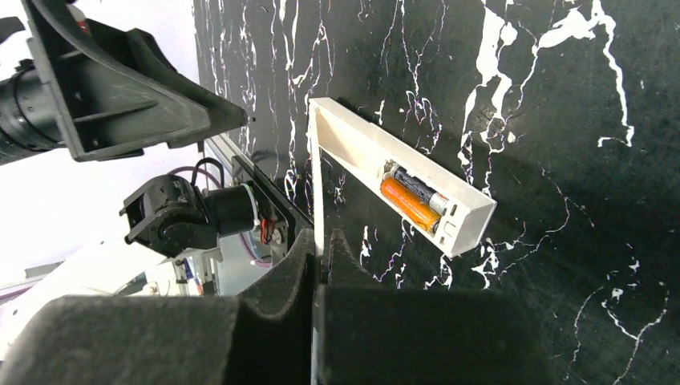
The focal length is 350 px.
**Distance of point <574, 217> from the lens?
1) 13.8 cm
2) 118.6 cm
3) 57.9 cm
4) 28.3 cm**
1) 13.8 cm

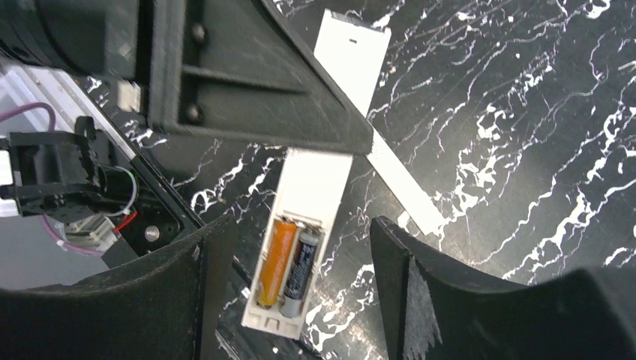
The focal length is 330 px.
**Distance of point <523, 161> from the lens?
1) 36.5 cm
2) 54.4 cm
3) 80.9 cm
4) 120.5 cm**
1) 36.5 cm

